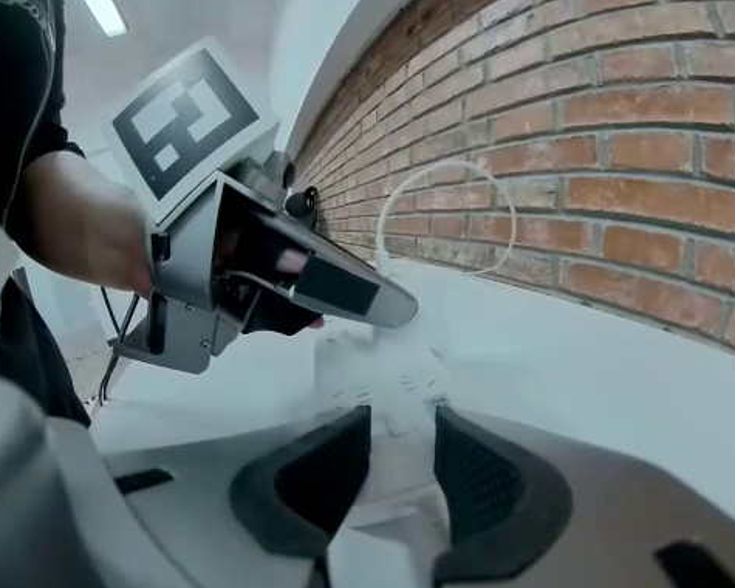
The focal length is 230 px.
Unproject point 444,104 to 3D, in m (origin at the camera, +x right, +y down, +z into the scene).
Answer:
(0.153, -0.407, 0.399)

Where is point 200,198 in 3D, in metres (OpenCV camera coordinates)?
(-0.067, -0.037, 0.081)

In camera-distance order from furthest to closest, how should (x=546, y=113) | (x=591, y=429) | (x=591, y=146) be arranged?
(x=546, y=113)
(x=591, y=146)
(x=591, y=429)

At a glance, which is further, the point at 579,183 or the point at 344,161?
the point at 344,161

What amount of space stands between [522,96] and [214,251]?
0.451 metres

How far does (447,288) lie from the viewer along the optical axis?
39.3 centimetres

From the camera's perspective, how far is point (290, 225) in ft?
0.336

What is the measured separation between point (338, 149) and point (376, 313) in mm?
1113

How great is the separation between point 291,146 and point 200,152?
178.2 centimetres

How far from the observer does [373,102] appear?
641 millimetres

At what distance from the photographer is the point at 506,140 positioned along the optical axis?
306 millimetres

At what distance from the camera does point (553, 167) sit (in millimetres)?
251

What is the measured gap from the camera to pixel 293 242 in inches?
4.20

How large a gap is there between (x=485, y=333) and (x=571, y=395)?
0.387 feet

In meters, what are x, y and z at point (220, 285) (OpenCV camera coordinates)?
(-0.078, -0.005, 0.115)

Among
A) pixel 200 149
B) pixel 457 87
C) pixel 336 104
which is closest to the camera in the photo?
pixel 200 149

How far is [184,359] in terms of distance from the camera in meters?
0.116

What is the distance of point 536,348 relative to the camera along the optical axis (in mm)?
202

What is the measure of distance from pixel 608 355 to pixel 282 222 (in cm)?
30.0

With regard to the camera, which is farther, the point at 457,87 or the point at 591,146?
the point at 457,87

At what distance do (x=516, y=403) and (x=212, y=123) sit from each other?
0.241 m

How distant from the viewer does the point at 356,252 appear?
1049mm

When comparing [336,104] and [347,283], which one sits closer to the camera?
[347,283]
